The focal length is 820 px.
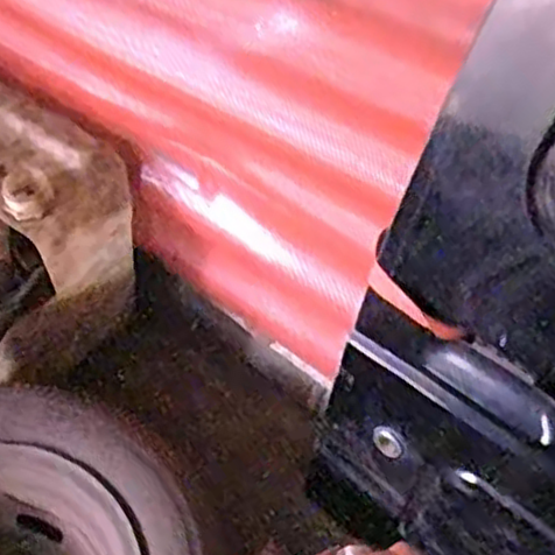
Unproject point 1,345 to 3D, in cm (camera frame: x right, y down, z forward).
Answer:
(-30.9, 7.6, 89.2)

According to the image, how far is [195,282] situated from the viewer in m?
1.003

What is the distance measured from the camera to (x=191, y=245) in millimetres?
976

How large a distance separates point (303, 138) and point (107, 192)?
0.226 metres

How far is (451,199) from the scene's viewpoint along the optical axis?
613 mm

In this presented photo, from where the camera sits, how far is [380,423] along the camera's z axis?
796mm

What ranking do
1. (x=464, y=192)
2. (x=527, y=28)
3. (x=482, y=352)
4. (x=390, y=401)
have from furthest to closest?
1. (x=390, y=401)
2. (x=482, y=352)
3. (x=464, y=192)
4. (x=527, y=28)

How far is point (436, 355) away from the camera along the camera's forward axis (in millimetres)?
702

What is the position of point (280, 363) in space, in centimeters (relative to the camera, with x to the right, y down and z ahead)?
(0.2, 10.6, 101.9)

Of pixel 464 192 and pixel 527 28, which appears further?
pixel 464 192

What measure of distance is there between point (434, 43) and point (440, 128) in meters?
0.110

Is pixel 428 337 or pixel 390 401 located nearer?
pixel 428 337

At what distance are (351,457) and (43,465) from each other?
0.319 m

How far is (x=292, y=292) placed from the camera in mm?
959

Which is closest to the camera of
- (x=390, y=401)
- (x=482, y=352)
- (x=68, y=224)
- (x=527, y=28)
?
(x=527, y=28)

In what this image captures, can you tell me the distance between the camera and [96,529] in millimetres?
842

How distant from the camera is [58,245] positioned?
33.25 inches

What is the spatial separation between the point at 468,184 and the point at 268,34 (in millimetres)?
248

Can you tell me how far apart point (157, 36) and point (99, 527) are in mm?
516

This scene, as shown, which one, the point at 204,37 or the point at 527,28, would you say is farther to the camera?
the point at 204,37

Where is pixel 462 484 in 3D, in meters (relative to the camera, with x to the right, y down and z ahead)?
(0.167, 0.190, 0.771)

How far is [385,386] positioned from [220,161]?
0.974ft

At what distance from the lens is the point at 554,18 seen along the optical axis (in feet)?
1.637
